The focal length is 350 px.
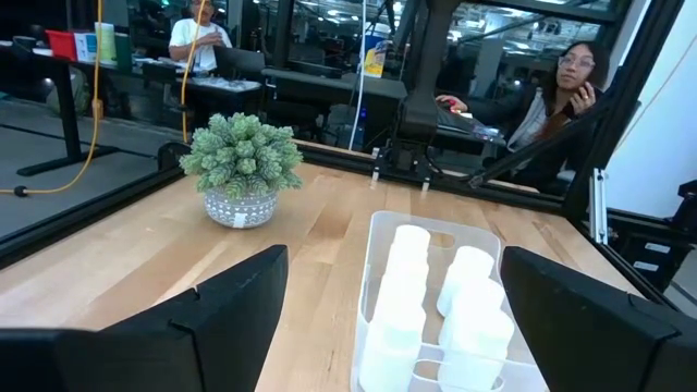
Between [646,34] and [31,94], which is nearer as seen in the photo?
[646,34]

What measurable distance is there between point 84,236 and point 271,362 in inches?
10.79

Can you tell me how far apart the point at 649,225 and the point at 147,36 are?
9.079 feet

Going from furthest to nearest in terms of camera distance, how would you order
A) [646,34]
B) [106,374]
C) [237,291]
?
[646,34] > [237,291] > [106,374]

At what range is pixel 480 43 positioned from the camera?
9.376ft

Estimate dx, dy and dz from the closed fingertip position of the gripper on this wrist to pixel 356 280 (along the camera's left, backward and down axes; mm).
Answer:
(4, -294, 74)

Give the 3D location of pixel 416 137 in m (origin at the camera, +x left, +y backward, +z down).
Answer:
(-0.133, -0.722, -0.125)

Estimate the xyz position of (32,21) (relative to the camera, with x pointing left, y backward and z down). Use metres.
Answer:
(2.341, -2.563, -1.303)

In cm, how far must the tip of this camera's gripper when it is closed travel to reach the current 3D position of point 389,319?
16.1

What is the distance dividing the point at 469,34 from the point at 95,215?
3.065 m

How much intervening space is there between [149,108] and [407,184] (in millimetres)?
3731

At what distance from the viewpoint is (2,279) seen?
31.3 centimetres

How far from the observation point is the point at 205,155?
410 mm

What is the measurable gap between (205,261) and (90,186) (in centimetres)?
256.4

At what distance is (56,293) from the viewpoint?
0.308m

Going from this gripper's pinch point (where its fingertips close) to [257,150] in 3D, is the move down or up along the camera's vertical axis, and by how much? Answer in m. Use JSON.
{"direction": "up", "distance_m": 0.077}

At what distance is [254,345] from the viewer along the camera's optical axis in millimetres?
85

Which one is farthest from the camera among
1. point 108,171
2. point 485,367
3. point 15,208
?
point 108,171

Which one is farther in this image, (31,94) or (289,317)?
(31,94)

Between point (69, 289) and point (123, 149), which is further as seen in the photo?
point (123, 149)

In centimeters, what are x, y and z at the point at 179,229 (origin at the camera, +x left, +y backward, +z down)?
(21.7, -44.2, 3.8)

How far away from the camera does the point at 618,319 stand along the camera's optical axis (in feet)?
0.201

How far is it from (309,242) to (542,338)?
1.298ft

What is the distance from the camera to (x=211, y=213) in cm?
45.4

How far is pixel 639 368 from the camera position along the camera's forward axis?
0.188 feet

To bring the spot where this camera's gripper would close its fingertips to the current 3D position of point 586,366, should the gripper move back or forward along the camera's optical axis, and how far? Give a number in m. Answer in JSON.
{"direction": "back", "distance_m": 0.040}

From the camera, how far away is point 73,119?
8.979 feet
